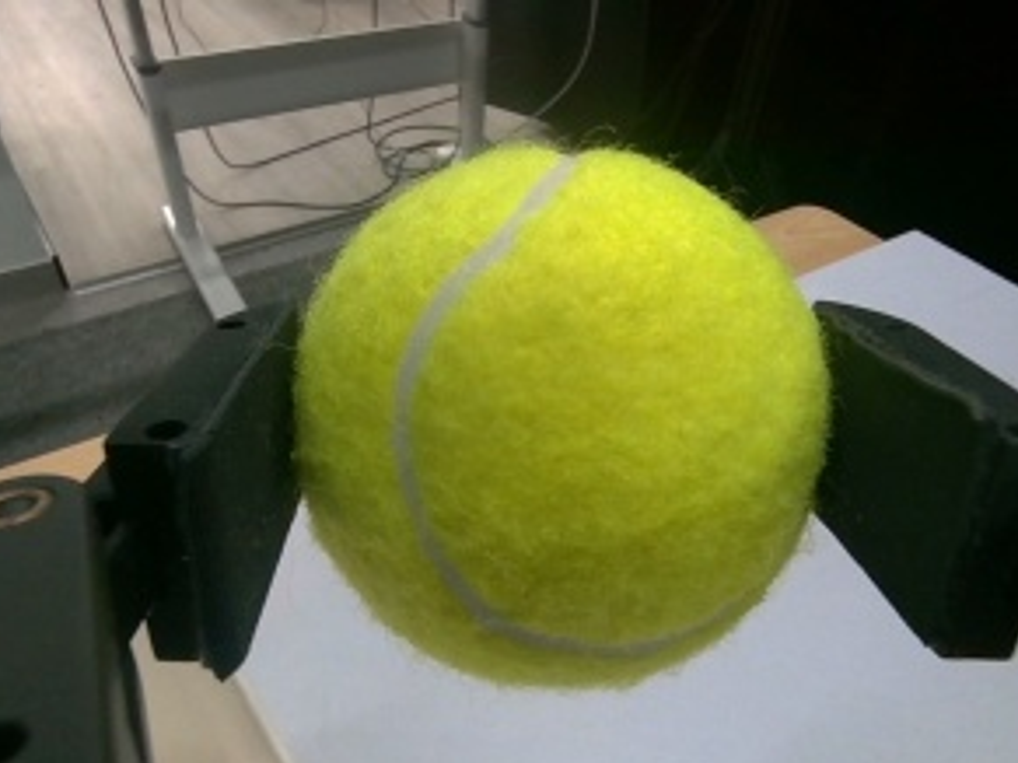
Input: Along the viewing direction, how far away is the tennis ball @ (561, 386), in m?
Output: 0.084 metres
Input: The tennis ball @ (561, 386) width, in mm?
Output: 69 millimetres
